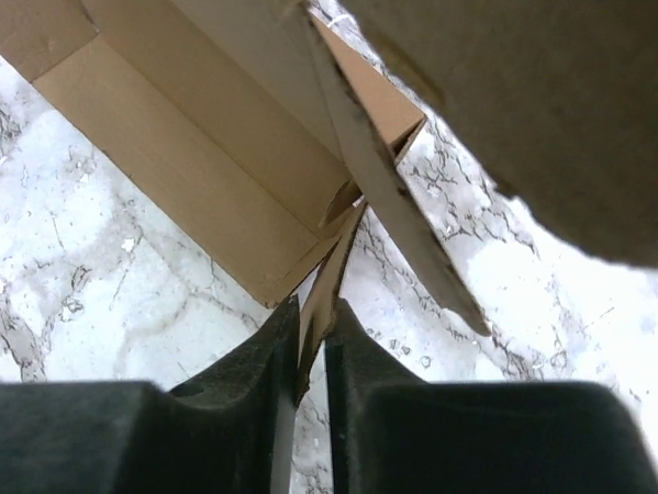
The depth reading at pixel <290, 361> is ten centimetres.
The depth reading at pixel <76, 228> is twenty-three centimetres.
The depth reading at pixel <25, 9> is twenty-two centimetres.
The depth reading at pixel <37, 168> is twenty-three centimetres.
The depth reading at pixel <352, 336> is ten centimetres.
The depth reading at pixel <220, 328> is twenty-two centimetres.
